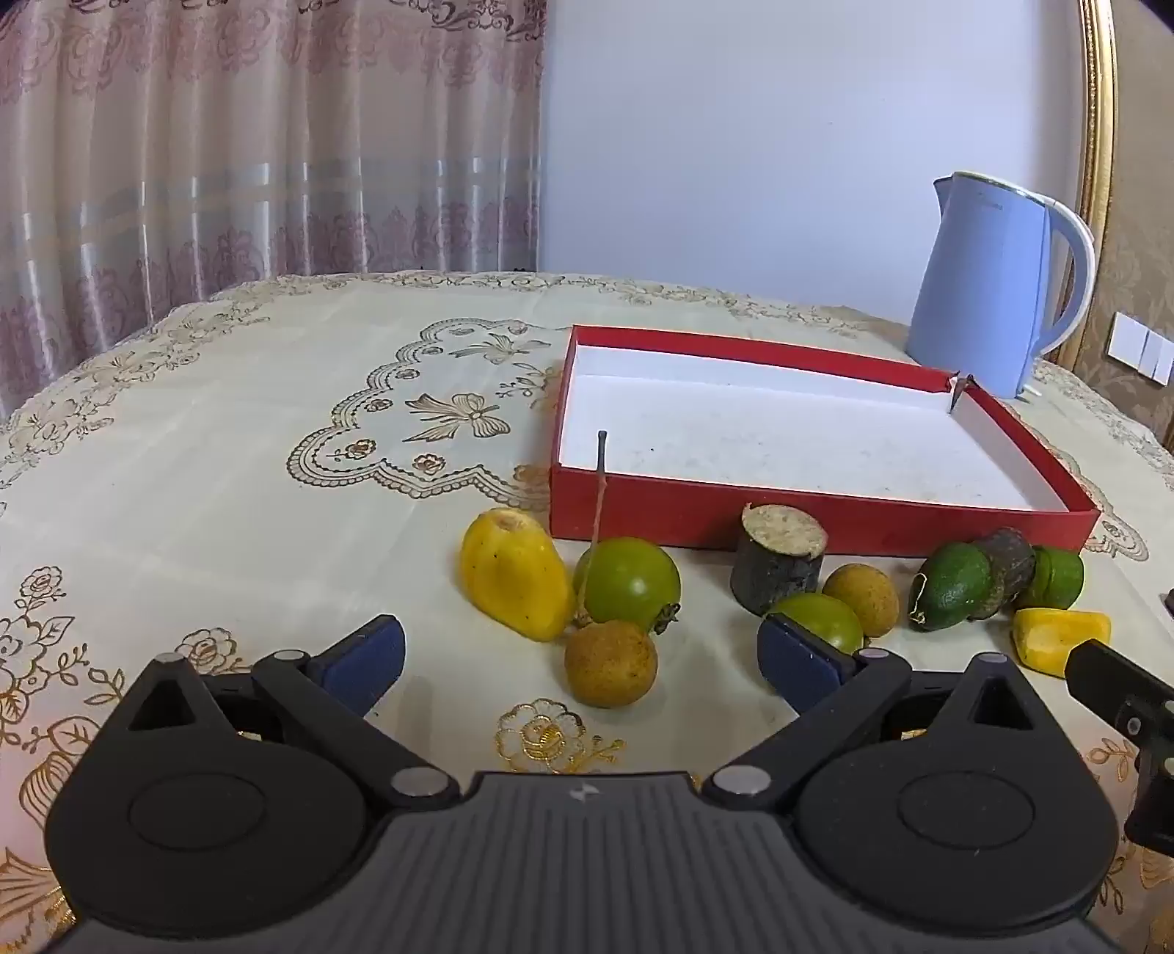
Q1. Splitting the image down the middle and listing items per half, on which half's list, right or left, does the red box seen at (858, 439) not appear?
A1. Left

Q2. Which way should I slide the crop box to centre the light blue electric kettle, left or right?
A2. Right

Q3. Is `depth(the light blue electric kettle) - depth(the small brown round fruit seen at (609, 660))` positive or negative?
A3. Positive

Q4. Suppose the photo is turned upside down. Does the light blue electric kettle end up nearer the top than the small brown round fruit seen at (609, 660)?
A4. No

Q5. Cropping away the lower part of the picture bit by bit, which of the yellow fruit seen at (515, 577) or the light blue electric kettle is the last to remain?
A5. The light blue electric kettle

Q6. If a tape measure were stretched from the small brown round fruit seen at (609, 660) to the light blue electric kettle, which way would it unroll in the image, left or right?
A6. Right

